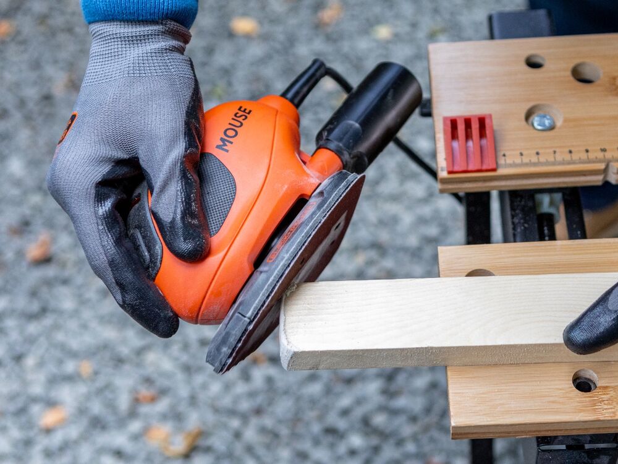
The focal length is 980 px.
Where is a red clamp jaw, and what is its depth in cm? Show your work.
Pixel: (469, 143)
Opposite edges: (466, 116), (473, 172)
Span in the image = √((473 − 466)² + (172 − 116)²) = 56 px
Physical span ≈ 3.6 cm
Depth = focal length × physical span / span in the image = 980 × 3.6 / 56 = 63.0 cm
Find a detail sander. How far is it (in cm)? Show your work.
Pixel: (270, 203)
Opposite edges: (184, 319), (379, 64)
Span in the image = √((379 − 184)² + (319 − 64)²) = 321 px
Physical span ≈ 18.2 cm
Depth = focal length × physical span / span in the image = 980 × 18.2 / 321 = 55.6 cm
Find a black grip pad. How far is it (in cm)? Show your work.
Pixel: (215, 190)
Opposite edges: (211, 153), (215, 234)
Span in the image = √((215 − 211)² + (234 − 153)²) = 81 px
Physical span ≈ 4.6 cm
Depth = focal length × physical span / span in the image = 980 × 4.6 / 81 = 55.7 cm
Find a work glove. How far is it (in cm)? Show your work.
Pixel: (128, 151)
Opposite edges: (133, 317), (136, 23)
Span in the image = √((136 − 133)² + (317 − 23)²) = 294 px
Physical span ≈ 17.3 cm
Depth = focal length × physical span / span in the image = 980 × 17.3 / 294 = 57.7 cm
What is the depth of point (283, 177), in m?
0.554
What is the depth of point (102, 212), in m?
0.573
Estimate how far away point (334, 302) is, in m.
0.543
